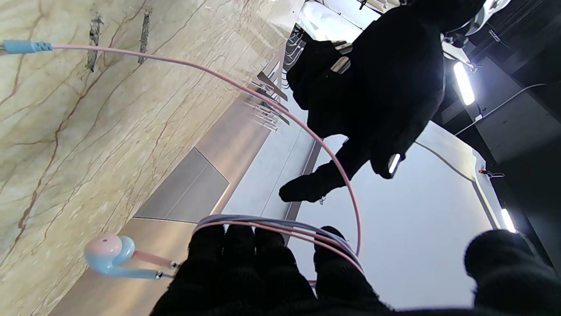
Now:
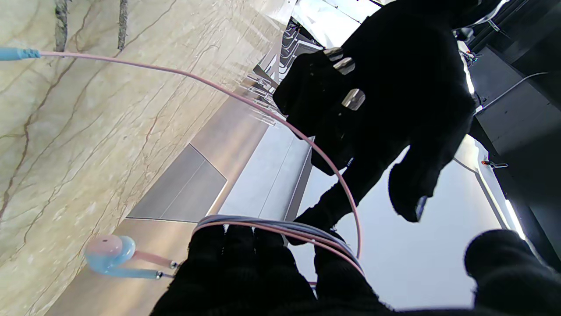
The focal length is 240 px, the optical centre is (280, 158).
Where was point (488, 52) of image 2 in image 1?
[488, 63]
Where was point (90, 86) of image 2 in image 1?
[112, 96]
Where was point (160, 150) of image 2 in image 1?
[168, 153]
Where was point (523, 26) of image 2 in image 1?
[523, 38]
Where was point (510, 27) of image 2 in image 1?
[511, 38]
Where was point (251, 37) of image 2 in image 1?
[256, 46]
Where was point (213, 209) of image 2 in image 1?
[215, 210]
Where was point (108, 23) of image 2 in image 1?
[131, 41]
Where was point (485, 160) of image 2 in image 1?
[482, 170]
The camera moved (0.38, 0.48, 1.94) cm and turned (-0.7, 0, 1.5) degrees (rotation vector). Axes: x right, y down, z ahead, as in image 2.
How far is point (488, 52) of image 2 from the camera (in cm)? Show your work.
Match in image 1: (488, 63)
Lens distortion: small
Corrected for the turn = (488, 63) rotated by (0.7, 0, -1.5) degrees = (486, 54)
Parallax in x = 486 - 488 = -2 px, too small to triangulate
Estimated depth ~ 330.3 cm
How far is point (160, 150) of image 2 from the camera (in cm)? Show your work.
Match in image 1: (168, 153)
Lens distortion: small
Corrected for the turn = (168, 153) rotated by (0.7, 0, -1.5) degrees = (168, 153)
Parallax in x = 168 - 160 = 8 px, too small to triangulate
Estimated depth ~ 40.6 cm
